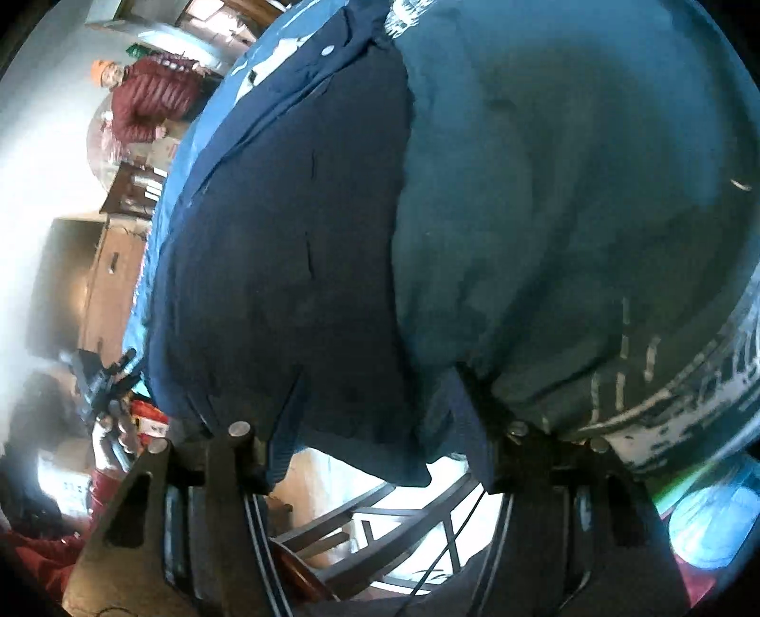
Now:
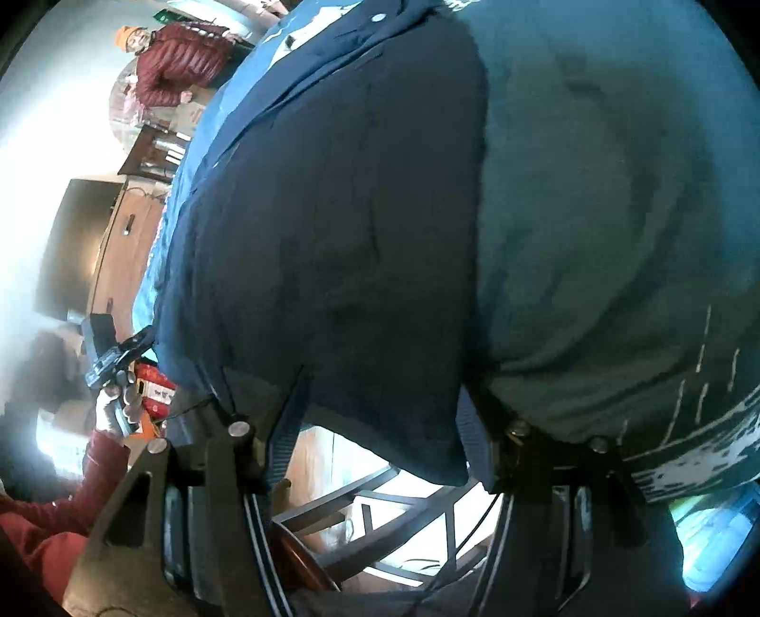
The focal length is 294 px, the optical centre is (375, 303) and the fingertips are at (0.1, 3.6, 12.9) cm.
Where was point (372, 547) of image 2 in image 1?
[374, 557]
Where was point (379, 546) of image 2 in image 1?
[381, 555]
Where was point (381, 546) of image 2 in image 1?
[383, 554]
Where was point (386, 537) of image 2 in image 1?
[388, 546]
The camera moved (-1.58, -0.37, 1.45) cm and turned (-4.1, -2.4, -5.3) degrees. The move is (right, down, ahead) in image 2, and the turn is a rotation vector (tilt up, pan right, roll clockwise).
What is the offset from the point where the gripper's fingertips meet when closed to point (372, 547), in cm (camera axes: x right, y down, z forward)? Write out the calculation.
Same point in image 1: (374, 557)
Lens distortion: too large to triangulate
Estimated depth ≈ 24.2 cm
Right of the camera ≈ -0.4 cm
Down from the camera ≈ 27.1 cm
Offset = (right, down, depth) - fingertips = (-0.4, 27.1, 24.2) - (0.1, 3.6, 12.9) = (-0.5, 23.5, 11.3) cm
Between the fingers? no
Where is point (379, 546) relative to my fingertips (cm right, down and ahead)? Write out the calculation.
Same point in image 1: (381, 555)
Lens distortion: too large to triangulate
Estimated depth ≈ 24.6 cm
Right of the camera ≈ 0.4 cm
Down from the camera ≈ 27.4 cm
Offset = (right, down, depth) - fingertips = (0.4, 27.4, 24.6) - (0.1, 3.6, 12.9) = (0.3, 23.8, 11.7) cm
Between the fingers? no
